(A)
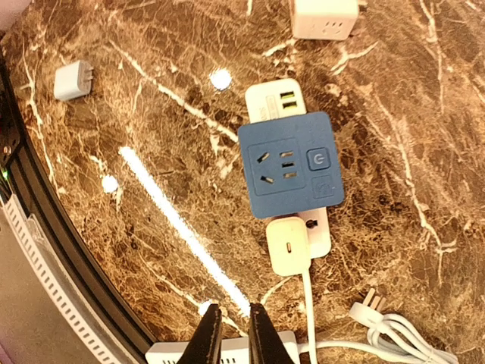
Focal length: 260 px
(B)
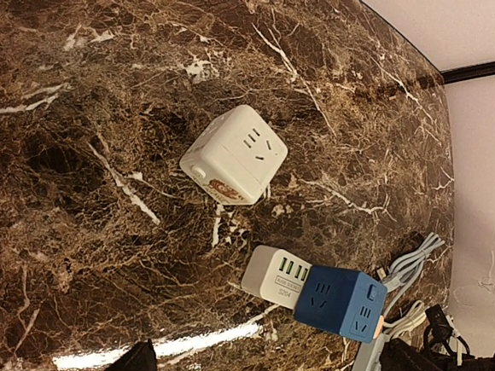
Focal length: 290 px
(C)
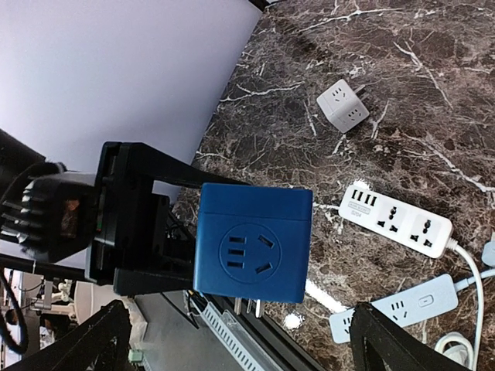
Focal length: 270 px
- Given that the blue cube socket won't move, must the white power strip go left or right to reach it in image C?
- left
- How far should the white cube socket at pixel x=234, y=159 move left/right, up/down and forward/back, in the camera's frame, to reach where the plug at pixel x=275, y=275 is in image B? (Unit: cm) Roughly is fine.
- right: 3 centimeters / down: 9 centimeters / forward: 6 centimeters
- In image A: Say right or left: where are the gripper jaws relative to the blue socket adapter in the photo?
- left
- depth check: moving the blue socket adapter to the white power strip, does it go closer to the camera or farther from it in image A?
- closer
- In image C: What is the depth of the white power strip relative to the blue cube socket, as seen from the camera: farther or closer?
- farther
